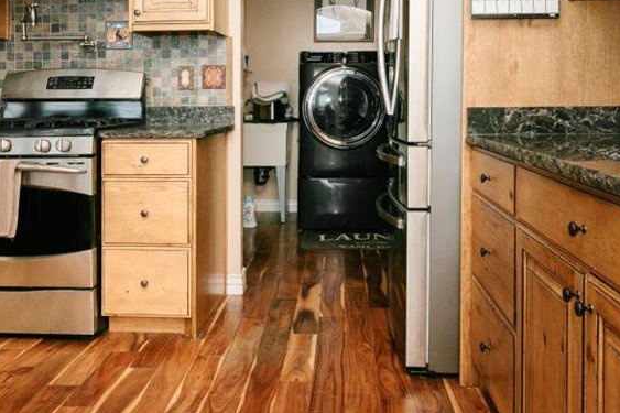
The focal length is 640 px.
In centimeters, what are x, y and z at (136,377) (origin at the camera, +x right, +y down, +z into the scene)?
(-63, 61, 241)

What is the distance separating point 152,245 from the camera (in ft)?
9.03

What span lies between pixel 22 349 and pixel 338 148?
9.60ft

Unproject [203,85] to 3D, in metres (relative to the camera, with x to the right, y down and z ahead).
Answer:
(-0.56, -0.63, 3.28)

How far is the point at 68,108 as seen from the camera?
3.23m

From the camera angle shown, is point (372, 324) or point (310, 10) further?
point (310, 10)

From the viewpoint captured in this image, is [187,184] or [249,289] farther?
[249,289]

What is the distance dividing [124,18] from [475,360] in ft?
7.67

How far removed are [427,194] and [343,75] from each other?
286 cm

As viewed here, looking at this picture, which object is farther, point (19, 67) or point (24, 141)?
point (19, 67)

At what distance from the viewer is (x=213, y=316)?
3.07 m

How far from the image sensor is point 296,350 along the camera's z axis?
265 cm

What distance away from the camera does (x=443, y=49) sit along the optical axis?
2220 mm

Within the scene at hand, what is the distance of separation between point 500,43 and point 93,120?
2.01 metres

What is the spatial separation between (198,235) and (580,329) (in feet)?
6.09

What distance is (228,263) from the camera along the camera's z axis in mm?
3426

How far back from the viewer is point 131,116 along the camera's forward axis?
10.6 feet

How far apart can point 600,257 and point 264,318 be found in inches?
81.3

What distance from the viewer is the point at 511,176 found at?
1751mm

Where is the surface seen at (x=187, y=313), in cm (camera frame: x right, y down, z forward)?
(-52, 44, 277)

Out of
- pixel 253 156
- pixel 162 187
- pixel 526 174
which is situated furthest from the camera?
pixel 253 156

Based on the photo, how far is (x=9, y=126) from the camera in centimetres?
287

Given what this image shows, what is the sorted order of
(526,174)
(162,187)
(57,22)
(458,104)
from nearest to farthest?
1. (526,174)
2. (458,104)
3. (162,187)
4. (57,22)
